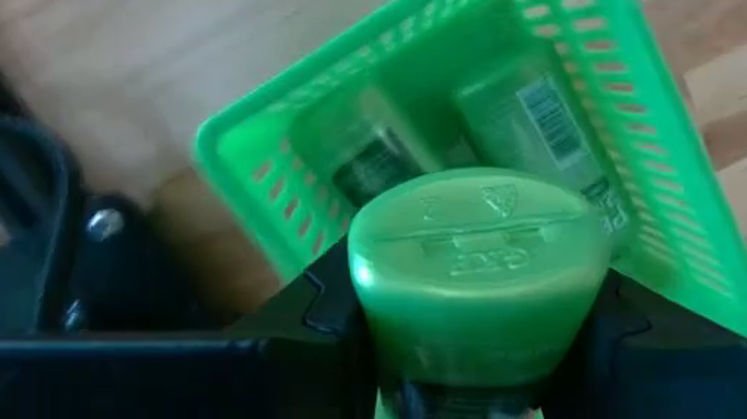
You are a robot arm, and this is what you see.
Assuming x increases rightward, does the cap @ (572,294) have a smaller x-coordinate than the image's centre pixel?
no
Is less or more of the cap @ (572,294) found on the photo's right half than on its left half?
more
